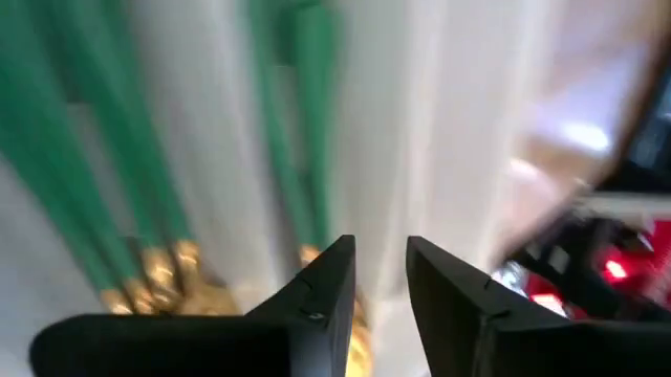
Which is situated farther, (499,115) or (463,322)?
(499,115)

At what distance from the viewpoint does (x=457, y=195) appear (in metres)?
0.235

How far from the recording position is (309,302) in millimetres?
63

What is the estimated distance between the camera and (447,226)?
24.4cm

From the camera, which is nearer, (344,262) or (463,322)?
(463,322)

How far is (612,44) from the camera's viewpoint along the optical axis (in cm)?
29.8

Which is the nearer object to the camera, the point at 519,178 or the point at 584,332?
the point at 584,332

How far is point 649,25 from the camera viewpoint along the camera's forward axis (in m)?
0.335

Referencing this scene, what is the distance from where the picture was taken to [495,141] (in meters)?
0.238

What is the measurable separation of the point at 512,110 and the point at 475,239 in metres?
0.107

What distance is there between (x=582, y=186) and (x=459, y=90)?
333 millimetres

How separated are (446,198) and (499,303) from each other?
172 millimetres

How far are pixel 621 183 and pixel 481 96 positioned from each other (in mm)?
412

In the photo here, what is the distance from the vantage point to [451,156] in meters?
0.211

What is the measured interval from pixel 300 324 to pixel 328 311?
0.020 m

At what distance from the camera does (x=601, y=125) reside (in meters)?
0.370

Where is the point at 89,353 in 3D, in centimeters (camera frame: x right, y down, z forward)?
(-2.7, 1.7, 3.6)

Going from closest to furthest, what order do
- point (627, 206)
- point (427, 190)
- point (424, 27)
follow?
point (424, 27) → point (427, 190) → point (627, 206)

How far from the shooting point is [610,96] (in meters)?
0.349

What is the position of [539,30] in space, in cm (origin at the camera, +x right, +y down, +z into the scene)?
(12.9, -10.3, 21.5)

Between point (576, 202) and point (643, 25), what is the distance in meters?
0.202

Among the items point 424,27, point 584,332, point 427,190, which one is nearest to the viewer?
point 584,332

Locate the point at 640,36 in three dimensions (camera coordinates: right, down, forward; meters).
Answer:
(0.295, -0.153, 0.329)
